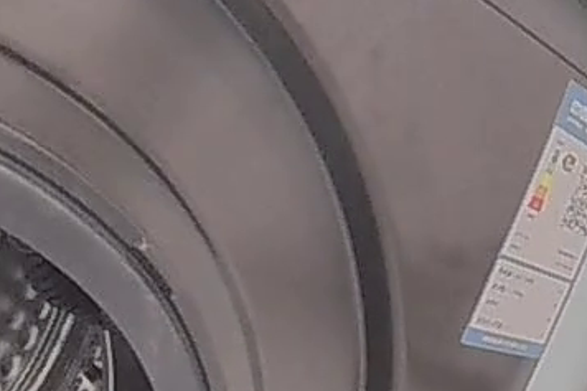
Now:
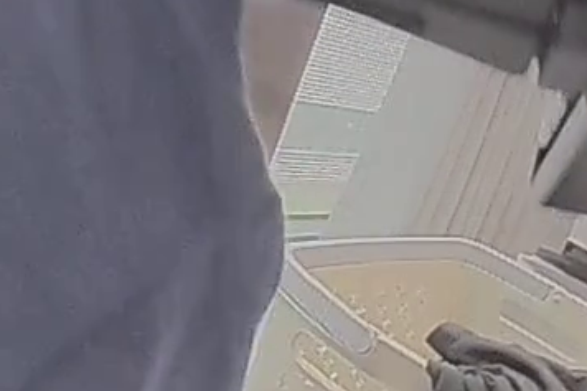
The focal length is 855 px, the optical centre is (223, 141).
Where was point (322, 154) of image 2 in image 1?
out of view
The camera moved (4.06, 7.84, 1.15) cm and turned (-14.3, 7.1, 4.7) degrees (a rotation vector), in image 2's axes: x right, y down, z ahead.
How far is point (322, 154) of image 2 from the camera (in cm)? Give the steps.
Match in image 1: out of view, so can't triangulate
Depth ≈ 185.3 cm
